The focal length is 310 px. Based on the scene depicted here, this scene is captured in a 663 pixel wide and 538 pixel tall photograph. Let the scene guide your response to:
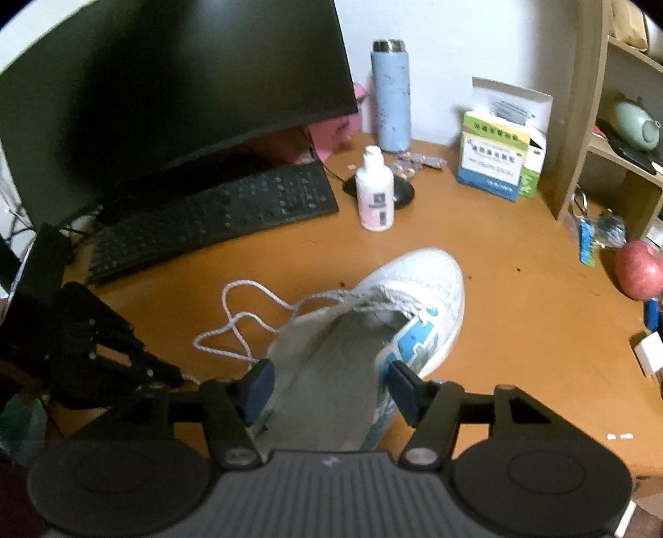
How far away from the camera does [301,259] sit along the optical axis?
38.5 centimetres

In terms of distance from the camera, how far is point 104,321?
22.9 centimetres

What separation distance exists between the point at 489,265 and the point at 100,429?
381mm

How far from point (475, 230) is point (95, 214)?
0.751 metres

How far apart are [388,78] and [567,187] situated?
33.2 centimetres

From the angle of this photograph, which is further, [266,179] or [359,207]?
[266,179]

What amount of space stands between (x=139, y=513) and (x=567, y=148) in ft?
1.855

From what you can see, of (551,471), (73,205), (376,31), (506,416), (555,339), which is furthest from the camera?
(376,31)

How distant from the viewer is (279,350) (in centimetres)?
20.0

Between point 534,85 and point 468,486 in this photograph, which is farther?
point 534,85

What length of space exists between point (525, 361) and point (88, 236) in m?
0.803

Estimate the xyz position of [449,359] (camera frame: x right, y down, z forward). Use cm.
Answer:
(11.2, 6.4, 27.4)

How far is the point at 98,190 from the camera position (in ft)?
1.148

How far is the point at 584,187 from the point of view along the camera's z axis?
1.390ft

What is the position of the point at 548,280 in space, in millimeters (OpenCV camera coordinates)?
(265, -14, 311)

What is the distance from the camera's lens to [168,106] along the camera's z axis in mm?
322

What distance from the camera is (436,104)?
0.503 meters

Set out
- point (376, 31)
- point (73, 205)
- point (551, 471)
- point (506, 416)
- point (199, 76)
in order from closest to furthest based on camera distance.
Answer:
point (551, 471) → point (506, 416) → point (199, 76) → point (73, 205) → point (376, 31)

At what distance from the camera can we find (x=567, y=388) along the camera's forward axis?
0.228 meters

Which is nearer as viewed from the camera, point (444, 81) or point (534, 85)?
point (534, 85)

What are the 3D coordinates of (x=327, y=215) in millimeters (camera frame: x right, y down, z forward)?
(-6, -110, 434)

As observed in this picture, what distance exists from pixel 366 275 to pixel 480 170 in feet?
0.844

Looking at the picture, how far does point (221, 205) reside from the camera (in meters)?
0.448
